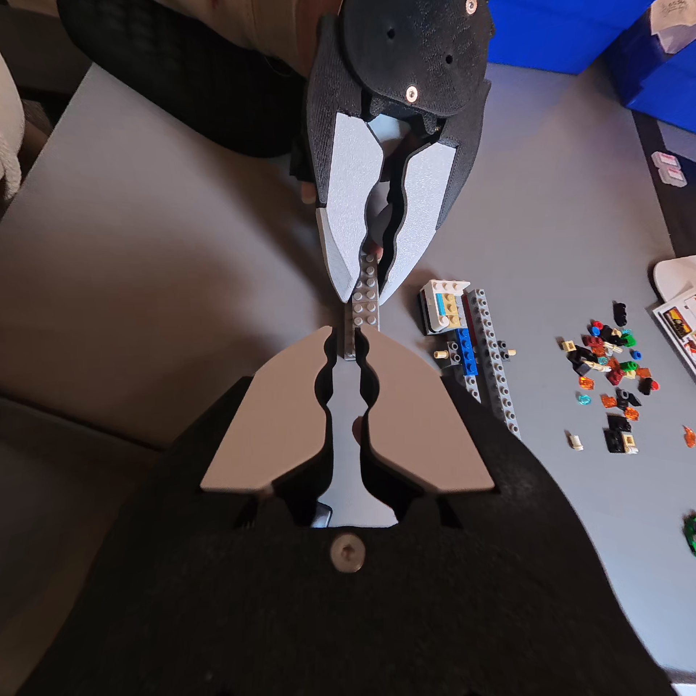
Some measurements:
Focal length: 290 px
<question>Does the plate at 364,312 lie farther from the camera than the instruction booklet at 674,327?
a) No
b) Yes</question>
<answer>a)</answer>
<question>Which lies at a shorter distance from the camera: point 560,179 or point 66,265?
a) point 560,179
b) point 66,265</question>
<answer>b)</answer>
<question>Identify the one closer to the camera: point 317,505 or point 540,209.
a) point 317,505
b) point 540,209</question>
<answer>a)</answer>
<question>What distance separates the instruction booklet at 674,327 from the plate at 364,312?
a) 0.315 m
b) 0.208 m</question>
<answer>a)</answer>
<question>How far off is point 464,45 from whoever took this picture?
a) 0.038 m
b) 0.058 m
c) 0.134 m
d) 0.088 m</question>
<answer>c)</answer>
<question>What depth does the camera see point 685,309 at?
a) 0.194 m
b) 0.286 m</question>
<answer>b)</answer>
